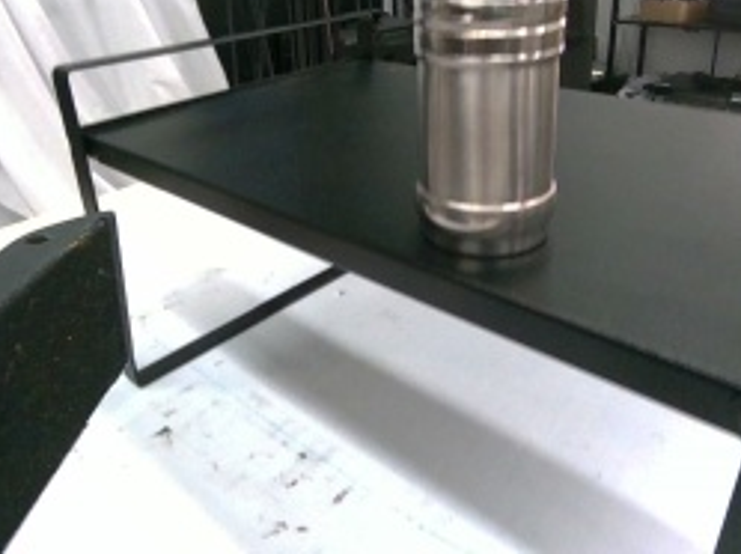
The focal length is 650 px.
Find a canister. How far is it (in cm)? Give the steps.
Location: (489, 108)
Opposite edges: (421, 107), (555, 107)
Size in pixels = 555 - 421 = 134 px
Actual size ≈ 3.6 cm
Depth = focal length × actual size / size in pixels = 650 × 3.6 / 134 = 17.5 cm
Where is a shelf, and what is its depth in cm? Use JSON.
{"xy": [671, 254], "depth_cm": 18.3}
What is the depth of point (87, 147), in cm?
32.2
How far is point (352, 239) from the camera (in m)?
0.203
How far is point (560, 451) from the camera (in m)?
0.311
